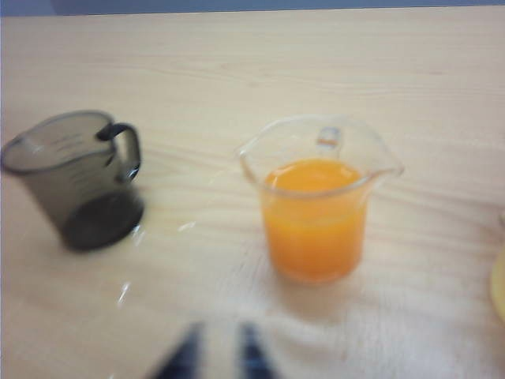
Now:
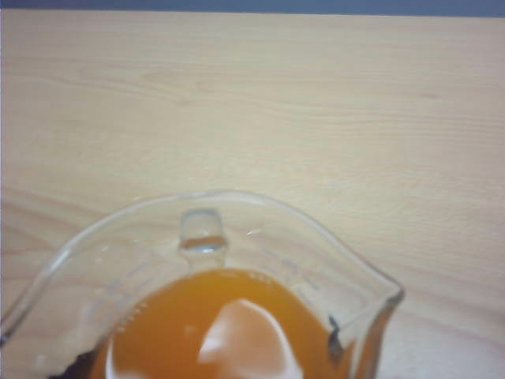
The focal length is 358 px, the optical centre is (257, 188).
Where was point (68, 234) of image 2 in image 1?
[191, 165]
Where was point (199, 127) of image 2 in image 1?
[264, 101]
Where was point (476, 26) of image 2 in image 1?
[491, 14]
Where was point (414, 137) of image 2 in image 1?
[422, 103]
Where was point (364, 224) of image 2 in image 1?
[378, 157]
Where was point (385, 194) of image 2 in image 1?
[395, 140]
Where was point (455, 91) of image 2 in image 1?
[460, 69]
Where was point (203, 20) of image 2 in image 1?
[260, 18]
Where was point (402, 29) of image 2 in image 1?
[426, 19]
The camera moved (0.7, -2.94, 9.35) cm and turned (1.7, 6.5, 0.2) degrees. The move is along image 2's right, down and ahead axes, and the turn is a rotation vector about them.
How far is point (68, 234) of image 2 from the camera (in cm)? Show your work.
Match in image 1: (191, 165)
Lens distortion: small
With the camera's turn undone = (191, 165) rotated by (-1.7, -6.5, -0.2) degrees = (148, 175)
Disparity in x = 148 - 68 = 80 px
Pixels from centre = 148 - 257 = -109 px
Depth = (focal length * move right - pixels from centre * move ahead) / disparity = (358 * 0.7 - (-109) * 9.35) / 80 = (250.6 - (-1019.15)) / 80 = 1269.75 / 80 = 15.9 cm
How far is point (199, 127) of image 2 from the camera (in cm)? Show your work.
Match in image 1: (264, 101)
Lens distortion: small
With the camera's turn undone = (264, 101) rotated by (-1.7, -6.5, -0.2) degrees = (223, 112)
Disparity in x = 223 - 199 = 24 px
Pixels from centre = 223 - 257 = -34 px
Depth = (focal length * move right - pixels from centre * move ahead) / disparity = (358 * 0.7 - (-34) * 9.35) / 24 = (250.6 - (-317.9)) / 24 = 568.5 / 24 = 23.7 cm
